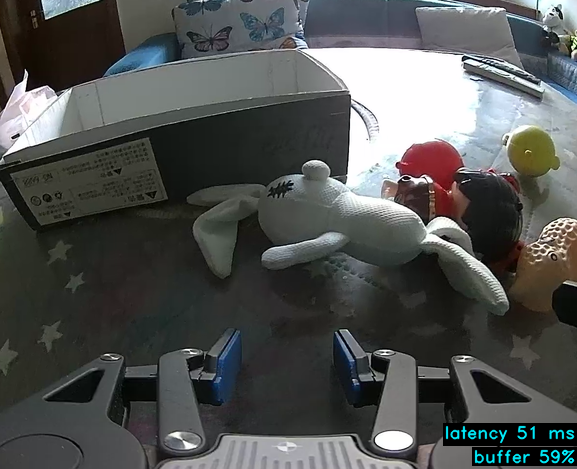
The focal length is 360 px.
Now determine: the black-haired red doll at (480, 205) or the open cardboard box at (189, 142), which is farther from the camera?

The open cardboard box

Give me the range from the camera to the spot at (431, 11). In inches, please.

About 63.5 in

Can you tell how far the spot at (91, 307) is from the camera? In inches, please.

About 7.9 in

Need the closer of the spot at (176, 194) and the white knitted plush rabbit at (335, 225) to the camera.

The white knitted plush rabbit at (335, 225)

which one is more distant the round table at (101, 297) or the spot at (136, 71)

The spot at (136, 71)

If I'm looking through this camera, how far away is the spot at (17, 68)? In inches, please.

About 67.2 in

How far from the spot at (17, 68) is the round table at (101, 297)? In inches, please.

About 99.7 in

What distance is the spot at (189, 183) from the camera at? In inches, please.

About 10.3 in

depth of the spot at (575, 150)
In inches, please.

About 13.4 in

